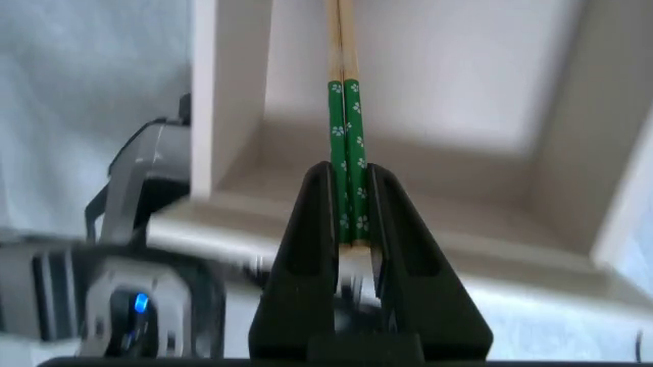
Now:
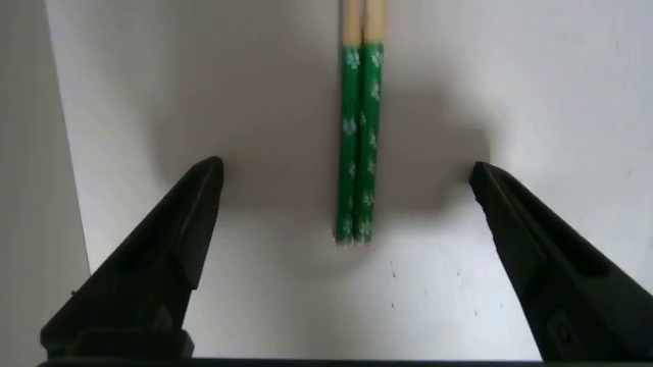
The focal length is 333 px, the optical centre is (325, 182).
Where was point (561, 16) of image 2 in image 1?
out of view
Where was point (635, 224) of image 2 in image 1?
[482, 73]
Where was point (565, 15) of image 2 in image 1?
out of view
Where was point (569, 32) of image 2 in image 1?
out of view
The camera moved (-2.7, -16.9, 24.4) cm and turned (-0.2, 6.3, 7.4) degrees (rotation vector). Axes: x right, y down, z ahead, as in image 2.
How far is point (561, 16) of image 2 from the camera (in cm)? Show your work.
In image 1: out of view, so can't triangulate
Depth by eye ≈ 13.0 cm
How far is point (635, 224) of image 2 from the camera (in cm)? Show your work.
In image 1: (482, 73)
Lens distortion: small
Without the rotation = (482, 73) rotated by (0.2, -6.3, -7.4) degrees = (425, 60)
Disparity in x = 425 − 635 = -210 px
Pixels from centre = 425 − 325 = 100 px
Depth = (focal length × move right − pixels from centre × move ahead) ÷ disparity = (333 × (-2.7) − 100 × 24.4) ÷ (-210) = (-899.1 − 2440) ÷ (-210) = -3339.1 ÷ (-210) = 15.9 cm
